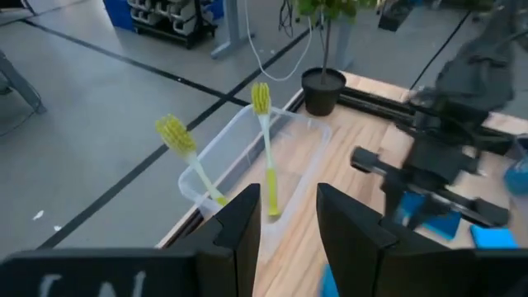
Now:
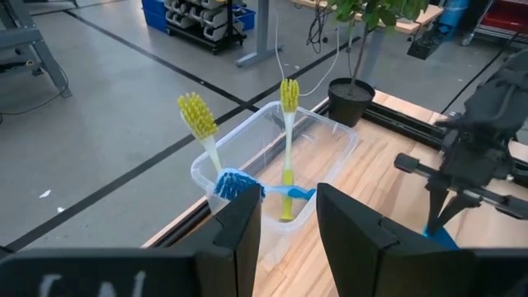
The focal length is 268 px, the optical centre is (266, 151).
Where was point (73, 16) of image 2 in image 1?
[32, 25]
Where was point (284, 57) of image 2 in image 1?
[258, 43]
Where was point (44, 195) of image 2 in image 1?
[38, 216]
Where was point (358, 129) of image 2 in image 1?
[334, 116]
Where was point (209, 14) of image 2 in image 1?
[176, 7]
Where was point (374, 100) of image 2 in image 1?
[346, 85]
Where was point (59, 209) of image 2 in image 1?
[56, 228]
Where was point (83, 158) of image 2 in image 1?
[71, 174]
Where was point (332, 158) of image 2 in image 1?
[312, 149]
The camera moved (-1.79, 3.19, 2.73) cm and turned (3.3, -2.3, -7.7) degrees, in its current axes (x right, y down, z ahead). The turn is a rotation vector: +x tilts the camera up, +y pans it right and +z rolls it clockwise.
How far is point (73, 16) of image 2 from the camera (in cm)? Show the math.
Same point in image 1: (32, 25)
Lens distortion: small
With the camera's turn undone = (32, 25) rotated by (-3.3, 2.3, 7.7) degrees = (73, 19)
Parallax in y = 19 - 16 = 3 px, too small to triangulate
Depth by eye ≈ 372.3 cm
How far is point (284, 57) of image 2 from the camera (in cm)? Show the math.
Same point in image 1: (258, 43)
Lens distortion: small
With the camera's turn undone = (258, 43) rotated by (-3.3, 2.3, 7.7) degrees = (282, 61)
Parallax in y = 61 - 57 = 4 px, too small to triangulate
Depth by eye ≈ 308.5 cm
